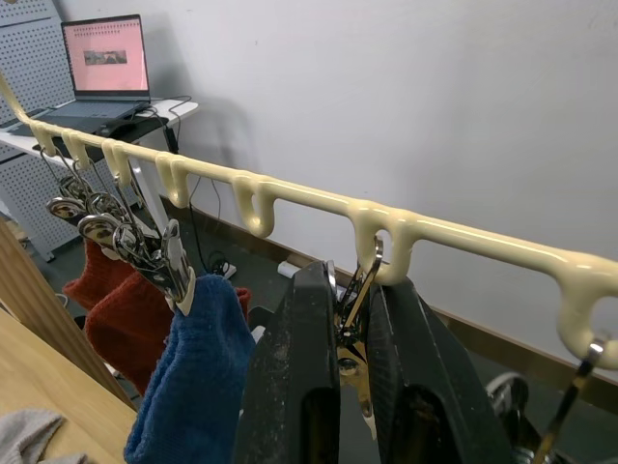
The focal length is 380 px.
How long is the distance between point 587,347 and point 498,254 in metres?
0.02

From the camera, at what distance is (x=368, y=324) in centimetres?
8.8

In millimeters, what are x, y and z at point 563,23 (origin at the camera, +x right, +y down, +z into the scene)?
(431, -352, 629)

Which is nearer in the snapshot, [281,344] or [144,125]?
[281,344]

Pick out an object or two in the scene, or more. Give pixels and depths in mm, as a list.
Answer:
- metal clip [359, 289]: 86 mm

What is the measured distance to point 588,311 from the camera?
7.2 cm

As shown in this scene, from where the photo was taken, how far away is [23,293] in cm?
43.2

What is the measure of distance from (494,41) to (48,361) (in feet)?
2.80

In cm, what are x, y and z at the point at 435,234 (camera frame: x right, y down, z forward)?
(2.7, 0.1, 8.2)

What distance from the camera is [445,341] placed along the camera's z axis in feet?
0.23

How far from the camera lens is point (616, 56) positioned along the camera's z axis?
2.014 feet

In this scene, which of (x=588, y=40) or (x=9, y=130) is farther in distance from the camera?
(x=9, y=130)

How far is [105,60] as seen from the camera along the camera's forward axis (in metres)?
1.18

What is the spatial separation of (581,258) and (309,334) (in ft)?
0.18

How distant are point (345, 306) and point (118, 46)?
1.34 m

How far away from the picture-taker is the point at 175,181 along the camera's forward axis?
12.6cm

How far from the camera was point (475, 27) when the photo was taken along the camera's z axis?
2.290 ft

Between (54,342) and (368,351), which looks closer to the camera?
(368,351)
